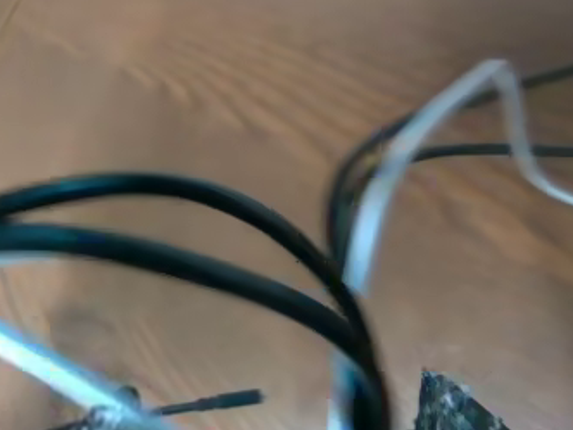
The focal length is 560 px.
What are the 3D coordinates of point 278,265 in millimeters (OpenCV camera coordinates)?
(-5, 32, 351)

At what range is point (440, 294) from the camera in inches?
11.10

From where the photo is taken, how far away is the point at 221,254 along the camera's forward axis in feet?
1.26

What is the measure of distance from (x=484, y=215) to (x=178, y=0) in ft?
1.25

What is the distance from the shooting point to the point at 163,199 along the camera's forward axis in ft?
1.46

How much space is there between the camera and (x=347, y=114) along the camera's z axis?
361 millimetres

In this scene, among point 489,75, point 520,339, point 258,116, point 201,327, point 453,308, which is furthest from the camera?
point 258,116

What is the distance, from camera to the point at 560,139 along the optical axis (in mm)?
275

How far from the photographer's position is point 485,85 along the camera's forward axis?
0.31 meters

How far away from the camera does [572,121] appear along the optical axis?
27.5cm

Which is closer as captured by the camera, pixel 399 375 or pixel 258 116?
pixel 399 375

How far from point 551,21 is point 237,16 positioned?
255 mm

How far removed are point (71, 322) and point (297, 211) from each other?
9.23 inches

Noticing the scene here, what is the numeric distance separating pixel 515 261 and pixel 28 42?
695mm

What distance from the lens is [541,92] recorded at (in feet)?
0.95

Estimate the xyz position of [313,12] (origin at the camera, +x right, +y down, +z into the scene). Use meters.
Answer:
(0.019, -0.147, 0.415)

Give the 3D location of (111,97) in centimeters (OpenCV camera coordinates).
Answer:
(-17.3, -11.5, 55.1)

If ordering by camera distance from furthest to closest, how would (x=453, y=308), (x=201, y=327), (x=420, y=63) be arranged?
(x=201, y=327), (x=420, y=63), (x=453, y=308)

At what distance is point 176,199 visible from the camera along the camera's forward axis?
434 mm

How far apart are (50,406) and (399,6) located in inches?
15.70

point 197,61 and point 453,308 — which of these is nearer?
point 453,308

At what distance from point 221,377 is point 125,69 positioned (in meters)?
0.34

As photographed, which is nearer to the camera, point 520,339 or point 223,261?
point 520,339
